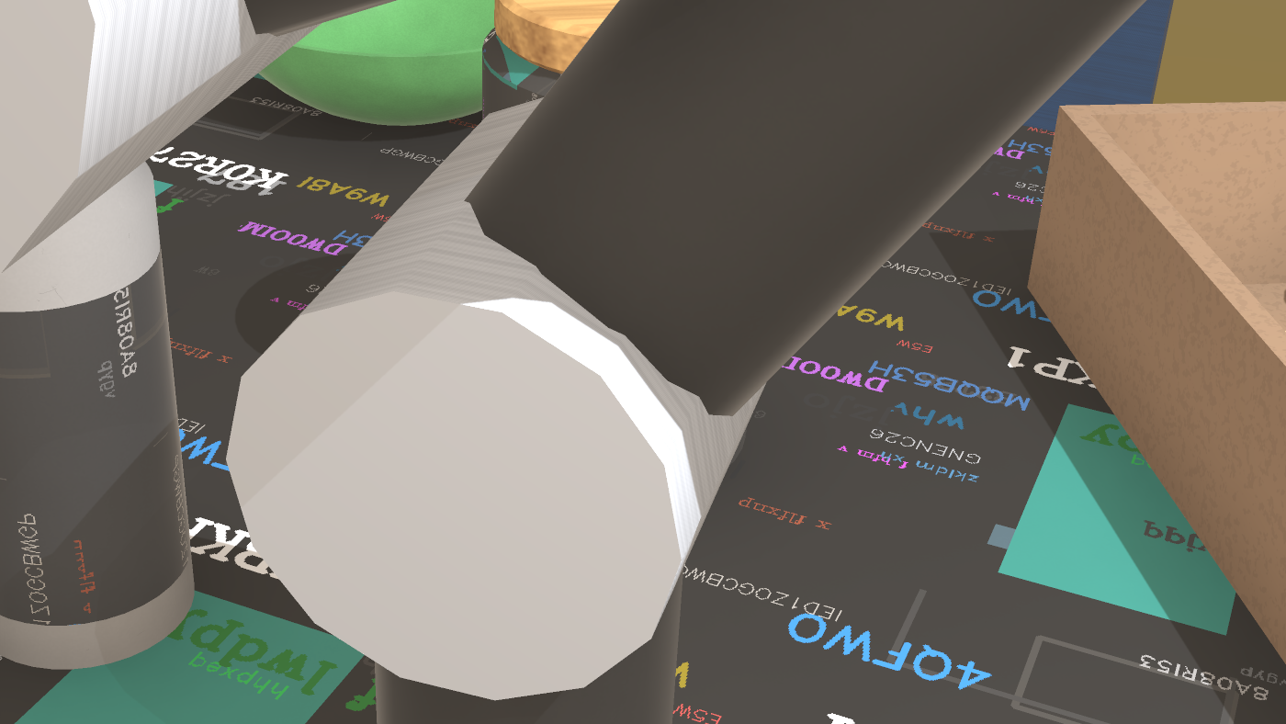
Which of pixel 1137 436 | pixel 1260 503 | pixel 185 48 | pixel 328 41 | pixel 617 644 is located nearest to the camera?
pixel 185 48

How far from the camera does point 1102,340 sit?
63.1 cm

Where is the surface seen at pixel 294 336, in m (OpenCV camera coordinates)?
(-0.056, -0.004, 0.292)

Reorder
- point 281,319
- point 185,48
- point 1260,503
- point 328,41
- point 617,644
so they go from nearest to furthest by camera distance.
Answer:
1. point 185,48
2. point 617,644
3. point 1260,503
4. point 281,319
5. point 328,41

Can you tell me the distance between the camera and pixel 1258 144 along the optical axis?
0.672 metres

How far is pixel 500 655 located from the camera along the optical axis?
0.313 m

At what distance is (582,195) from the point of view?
0.933 ft

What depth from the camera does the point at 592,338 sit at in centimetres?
28.5

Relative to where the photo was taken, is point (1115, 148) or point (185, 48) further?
point (1115, 148)

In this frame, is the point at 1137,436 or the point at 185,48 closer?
the point at 185,48

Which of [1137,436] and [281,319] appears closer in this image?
[1137,436]

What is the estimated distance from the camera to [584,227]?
28.5 cm

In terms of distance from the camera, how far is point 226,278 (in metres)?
0.676

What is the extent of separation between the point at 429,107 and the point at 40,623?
0.344 meters

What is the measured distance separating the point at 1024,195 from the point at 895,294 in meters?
0.113

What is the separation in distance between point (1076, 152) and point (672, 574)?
15.69 inches

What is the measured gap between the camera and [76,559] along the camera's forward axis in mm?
471

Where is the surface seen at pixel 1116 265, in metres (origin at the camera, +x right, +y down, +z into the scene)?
(0.160, -0.032, 0.617)

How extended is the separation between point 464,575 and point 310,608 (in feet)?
0.106

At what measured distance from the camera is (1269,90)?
311.2 centimetres

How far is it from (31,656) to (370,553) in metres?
0.216

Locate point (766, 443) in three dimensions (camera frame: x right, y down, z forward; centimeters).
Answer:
(4.0, 2.7, 59.8)

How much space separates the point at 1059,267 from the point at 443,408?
1.380ft
